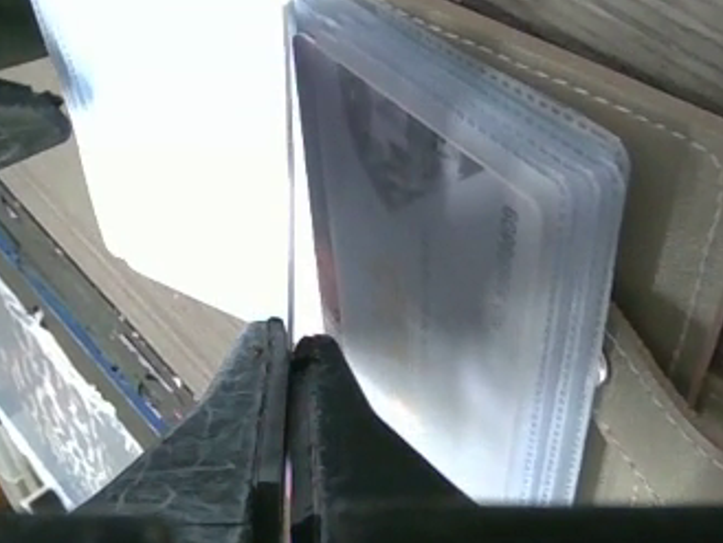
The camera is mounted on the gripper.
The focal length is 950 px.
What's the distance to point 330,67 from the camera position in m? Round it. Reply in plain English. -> Estimated at 0.14 m.
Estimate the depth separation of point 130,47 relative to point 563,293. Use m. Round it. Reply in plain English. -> 0.05 m, approximately.
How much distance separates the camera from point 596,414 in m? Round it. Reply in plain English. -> It's about 0.15 m away.
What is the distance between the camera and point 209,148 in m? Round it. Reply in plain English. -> I'd estimate 0.18 m.
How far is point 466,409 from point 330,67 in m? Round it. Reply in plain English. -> Estimated: 0.06 m.
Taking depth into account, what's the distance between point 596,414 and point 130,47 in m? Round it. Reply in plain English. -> 0.11 m
